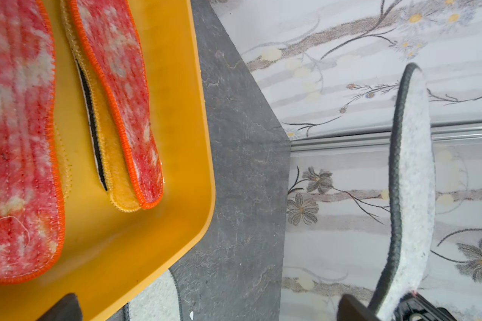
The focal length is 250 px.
Question: Would the orange-yellow insole seen at (114, 172) mostly fit inside a crop of the image's right half?
Answer: no

Question: What sign is the orange-yellow insole seen at (114, 172)'s horizontal offset from centre if rightward counts as positive, positive or negative?
Answer: negative

